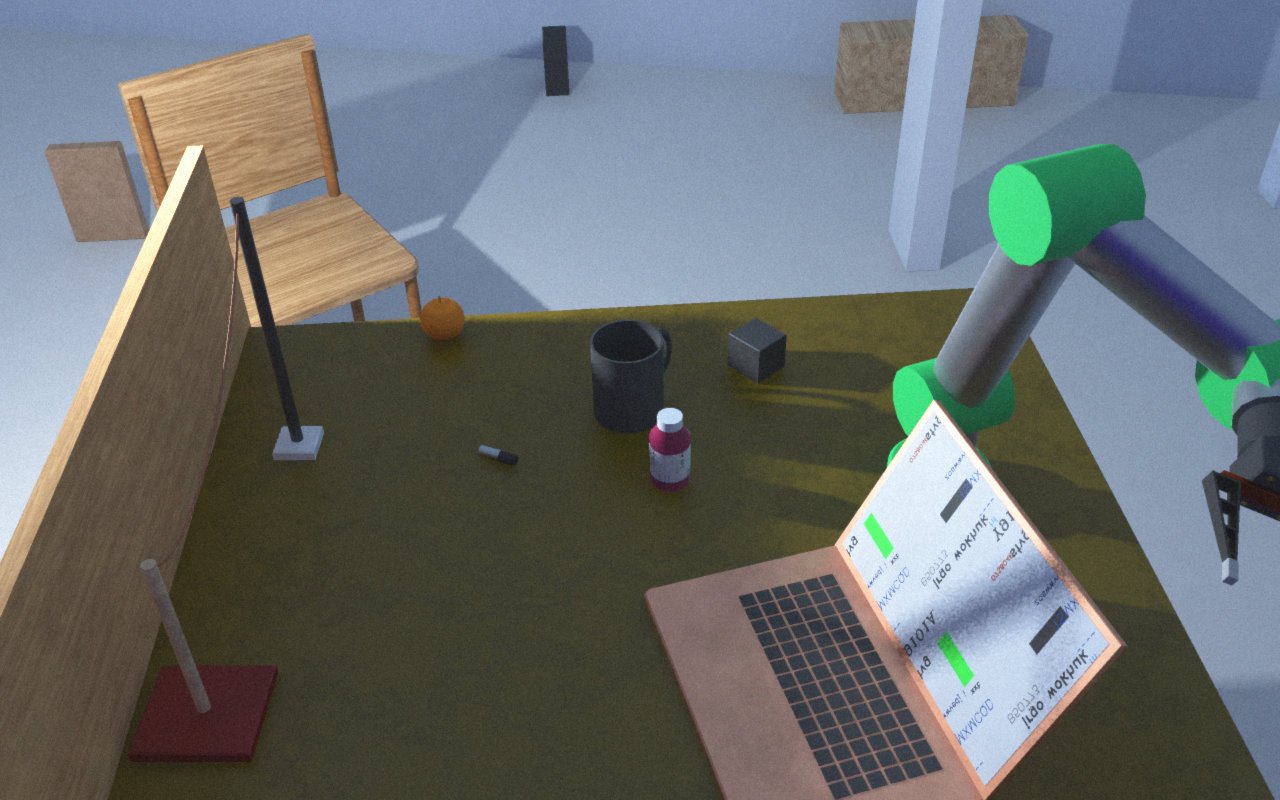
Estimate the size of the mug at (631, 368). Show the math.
Real span ~ 14.4 cm
Edge pixels: (631, 320), (631, 432)
Span in pixels = 432 - 320 = 112 px
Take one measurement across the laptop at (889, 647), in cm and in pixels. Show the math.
Real span ~ 38.3 cm
Edge pixels: (710, 766), (1048, 543)
Span in pixels = sqrt((1048 - 710)**2 + (766 - 543)**2) = 405 px
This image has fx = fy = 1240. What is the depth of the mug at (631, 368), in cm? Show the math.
Depth = focal length * real span / span in pixels = 1240 * 14.4 / 112 = 159.4 cm
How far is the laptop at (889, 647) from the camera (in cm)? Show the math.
Depth = focal length * real span / span in pixels = 1240 * 38.3 / 405 = 117.3 cm
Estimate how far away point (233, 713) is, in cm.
124.3
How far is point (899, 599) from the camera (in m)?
1.304
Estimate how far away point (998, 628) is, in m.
1.178
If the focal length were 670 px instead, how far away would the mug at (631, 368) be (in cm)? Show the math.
Depth = focal length * real span / span in pixels = 670 * 14.4 / 112 = 86.1 cm
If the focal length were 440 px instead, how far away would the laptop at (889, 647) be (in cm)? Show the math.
Depth = focal length * real span / span in pixels = 440 * 38.3 / 405 = 41.6 cm
